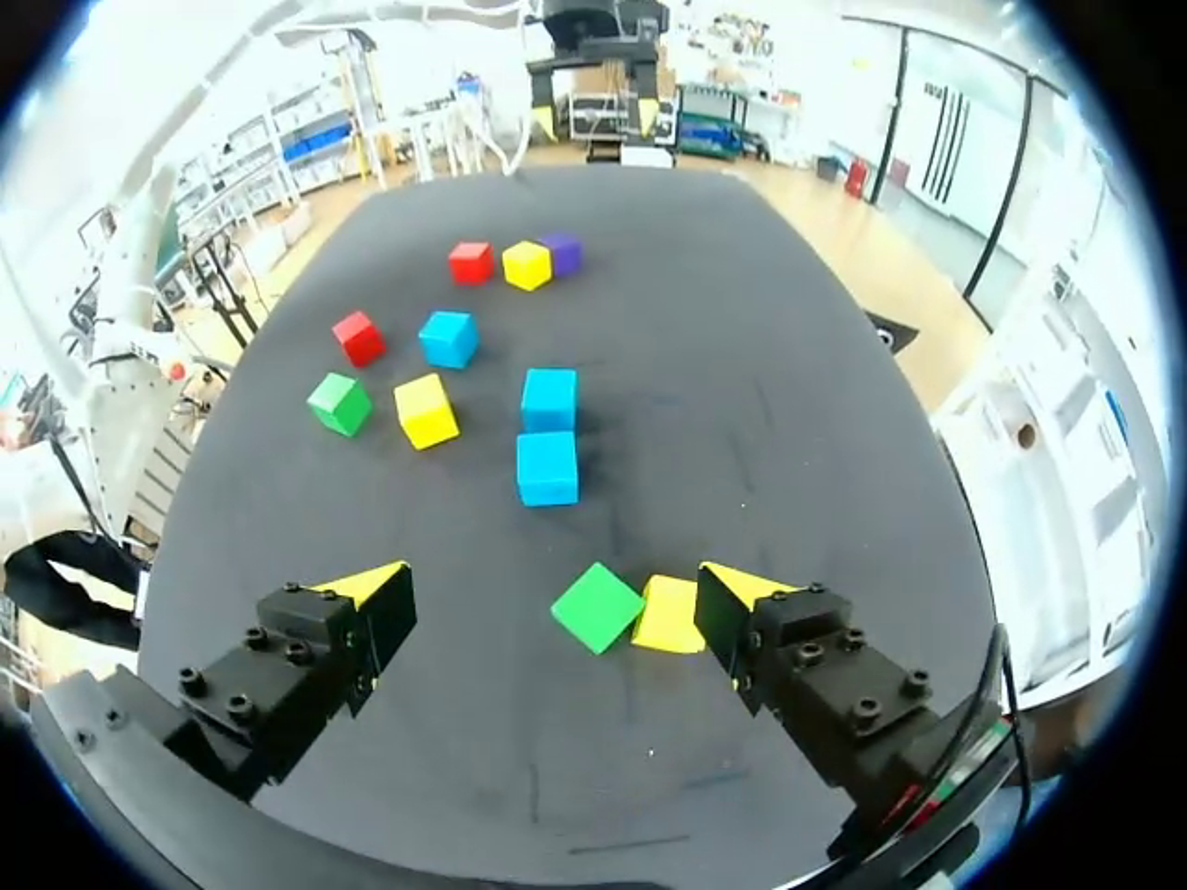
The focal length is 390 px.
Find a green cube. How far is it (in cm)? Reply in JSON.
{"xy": [599, 607], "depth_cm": 15.5}
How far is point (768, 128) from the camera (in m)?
3.05
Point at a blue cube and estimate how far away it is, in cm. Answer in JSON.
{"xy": [546, 455], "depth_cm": 20.0}
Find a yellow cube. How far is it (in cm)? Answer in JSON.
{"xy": [421, 403], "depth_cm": 22.2}
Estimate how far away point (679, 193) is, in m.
0.47
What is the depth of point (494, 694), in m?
0.16
